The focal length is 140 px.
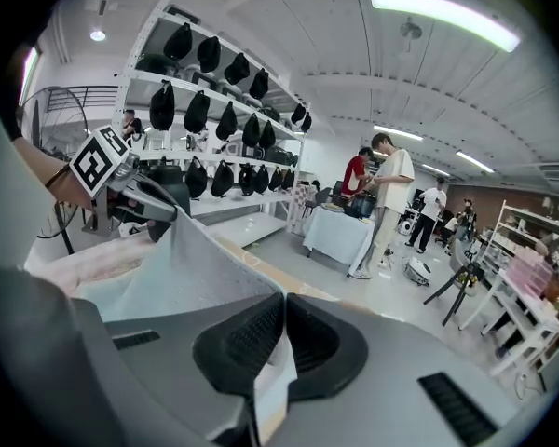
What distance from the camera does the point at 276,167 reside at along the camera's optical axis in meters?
1.528

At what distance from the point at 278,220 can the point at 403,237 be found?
3.495m

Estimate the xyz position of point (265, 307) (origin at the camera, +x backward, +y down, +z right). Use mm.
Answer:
(-80, 53, -9)

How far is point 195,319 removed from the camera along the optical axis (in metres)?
0.060

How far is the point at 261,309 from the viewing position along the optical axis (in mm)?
77

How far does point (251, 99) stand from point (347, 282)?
2158mm

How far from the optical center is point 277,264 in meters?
1.547

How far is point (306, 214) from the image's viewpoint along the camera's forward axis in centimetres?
334.5

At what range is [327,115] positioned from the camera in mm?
3467

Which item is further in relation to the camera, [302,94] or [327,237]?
[302,94]

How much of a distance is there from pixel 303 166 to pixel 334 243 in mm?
4839

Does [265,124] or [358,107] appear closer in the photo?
[265,124]

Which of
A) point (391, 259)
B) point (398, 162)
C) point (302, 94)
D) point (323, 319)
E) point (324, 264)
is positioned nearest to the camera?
point (323, 319)

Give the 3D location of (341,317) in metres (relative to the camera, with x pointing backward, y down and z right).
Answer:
(-0.066, 0.053, 0.034)

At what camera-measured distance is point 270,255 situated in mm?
1693

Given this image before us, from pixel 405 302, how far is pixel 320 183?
505.9 centimetres

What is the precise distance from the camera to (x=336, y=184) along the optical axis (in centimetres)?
481.4

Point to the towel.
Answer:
[171, 267]
